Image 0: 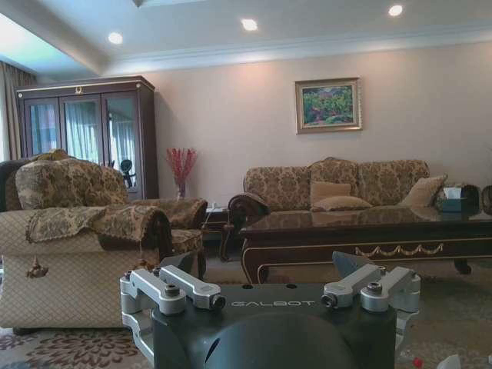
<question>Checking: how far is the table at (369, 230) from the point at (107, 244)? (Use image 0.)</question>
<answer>Roughly 1.30 m.</answer>
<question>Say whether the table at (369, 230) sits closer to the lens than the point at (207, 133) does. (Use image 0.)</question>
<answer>Yes.</answer>
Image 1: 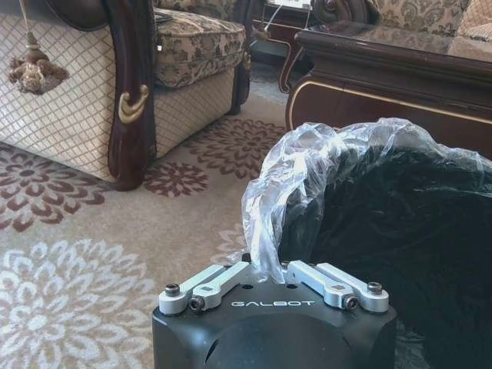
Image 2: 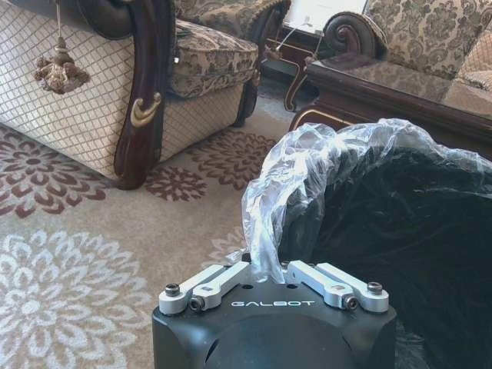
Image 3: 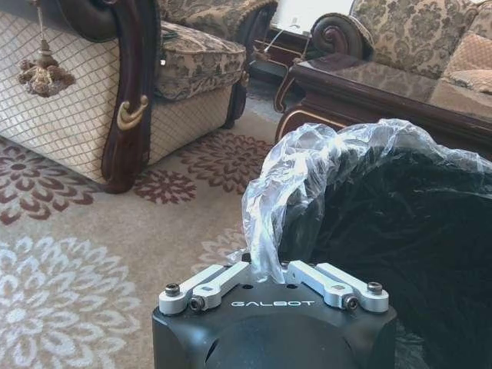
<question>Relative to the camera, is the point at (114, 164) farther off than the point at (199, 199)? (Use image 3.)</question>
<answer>No.</answer>
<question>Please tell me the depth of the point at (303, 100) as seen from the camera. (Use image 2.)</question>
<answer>Looks like 2.19 m.</answer>
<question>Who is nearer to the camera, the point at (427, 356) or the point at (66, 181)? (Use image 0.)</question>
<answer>It's the point at (427, 356).</answer>
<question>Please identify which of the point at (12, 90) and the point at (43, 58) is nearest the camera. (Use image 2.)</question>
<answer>The point at (43, 58), by the look of it.</answer>
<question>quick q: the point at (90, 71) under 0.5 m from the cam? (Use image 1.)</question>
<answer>No.</answer>
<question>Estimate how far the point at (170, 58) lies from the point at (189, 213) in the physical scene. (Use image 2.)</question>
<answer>Looks like 0.46 m.</answer>
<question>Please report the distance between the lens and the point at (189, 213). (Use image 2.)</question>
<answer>Looks like 0.94 m.</answer>
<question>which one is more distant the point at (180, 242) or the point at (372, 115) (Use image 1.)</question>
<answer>I think the point at (180, 242).</answer>
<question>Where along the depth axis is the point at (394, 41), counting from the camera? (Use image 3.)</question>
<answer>Depth: 2.06 m.</answer>
